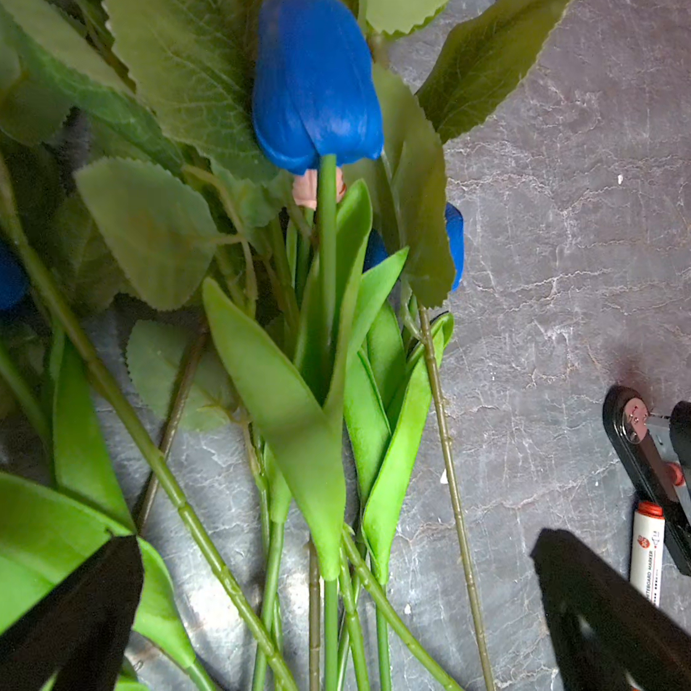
### How far do the arm's fingertips sit from the blue tulip at pixel [317, 108]? In centimeters, please.
It measures 9.7 centimeters.

### Gripper aimed at the stem at pixel [424, 322], within 2 centimeters?
Nope

### find the forward offset of the stem at pixel [424, 322] from the fingertips along the approach axis
In centimeters, please.
It's 10.4 centimeters.

